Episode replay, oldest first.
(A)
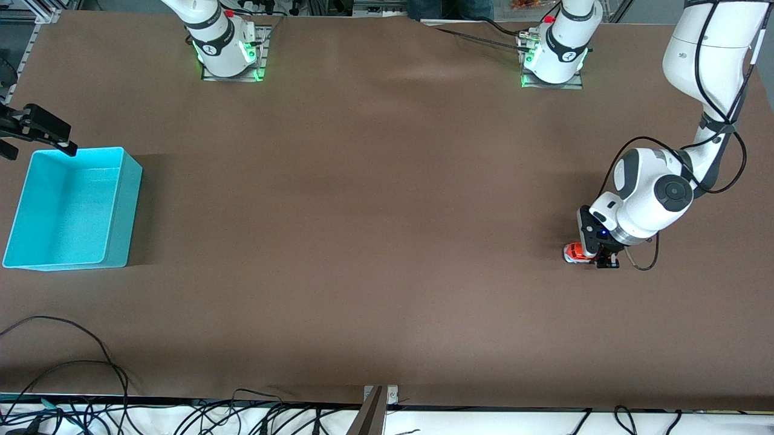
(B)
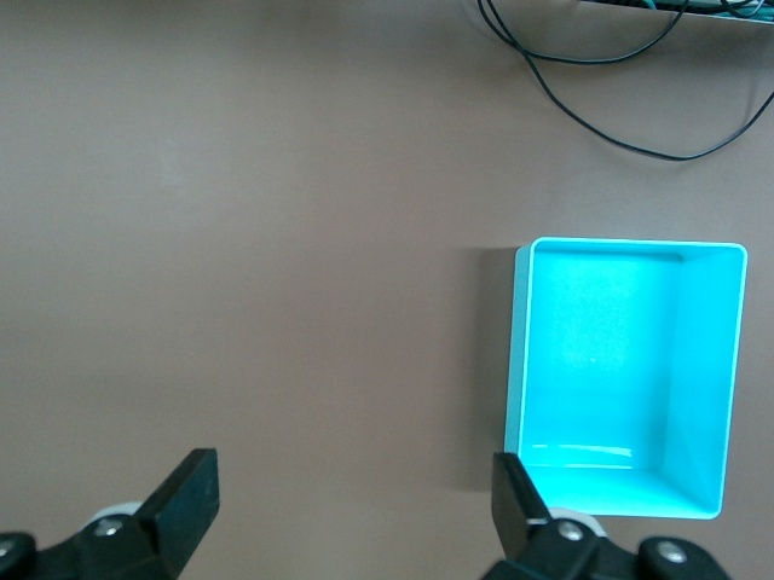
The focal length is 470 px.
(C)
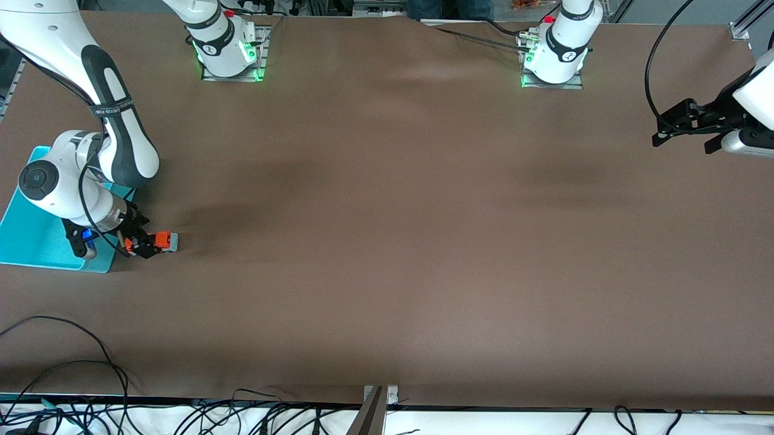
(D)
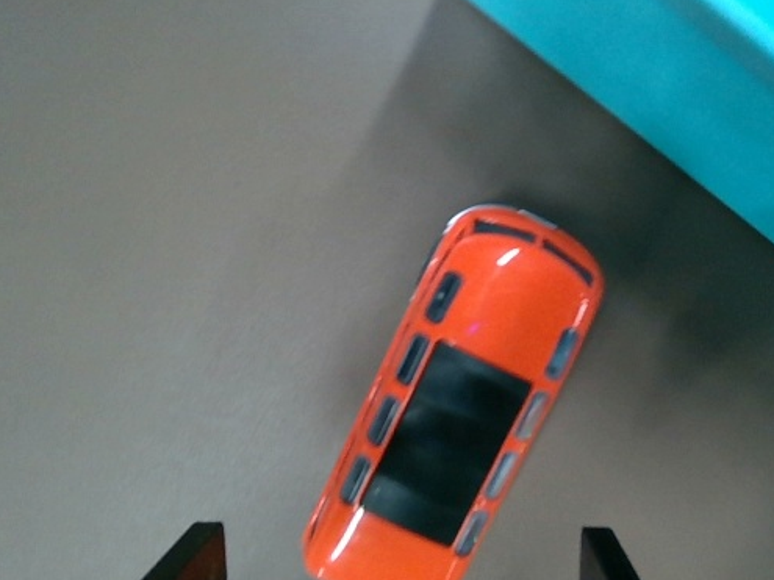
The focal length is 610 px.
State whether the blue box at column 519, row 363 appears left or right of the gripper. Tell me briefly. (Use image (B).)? Right, judging by the image.
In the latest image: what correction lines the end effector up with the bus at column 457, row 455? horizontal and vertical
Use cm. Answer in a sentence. Move the gripper 1.3 cm right and 2.4 cm up.
